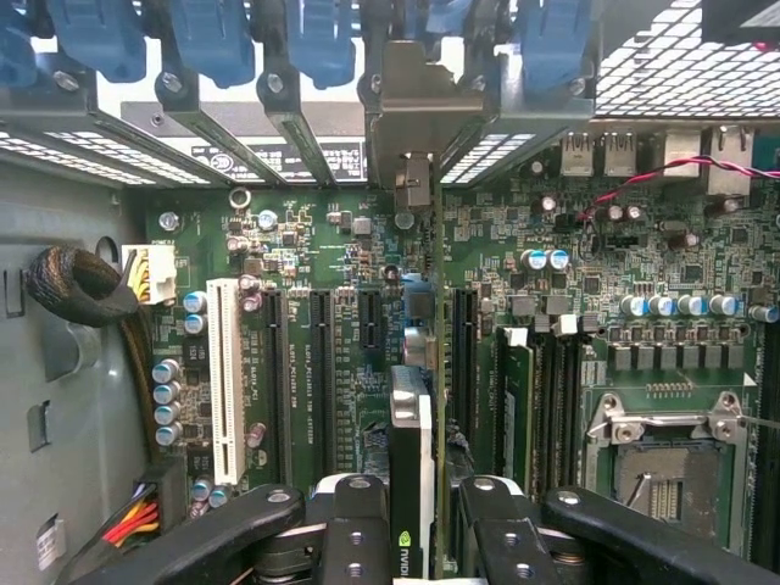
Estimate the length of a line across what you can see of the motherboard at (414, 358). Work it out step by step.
Actual size ≈ 27.4 cm
Edge pixels: (154, 351), (762, 369)
Size in pixels = sqrt((762 - 154)^2 + (369 - 351)^2) = 608 px
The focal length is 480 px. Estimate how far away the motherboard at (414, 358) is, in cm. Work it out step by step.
Distance from the camera = focal length * actual size / size in pixels = 480 * 27.4 / 608 = 21.6 cm
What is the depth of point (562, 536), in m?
0.09
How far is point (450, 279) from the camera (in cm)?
21.0
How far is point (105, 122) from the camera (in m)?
0.10
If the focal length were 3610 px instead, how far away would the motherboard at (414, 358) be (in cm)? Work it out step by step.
Distance from the camera = focal length * actual size / size in pixels = 3610 * 27.4 / 608 = 162.7 cm
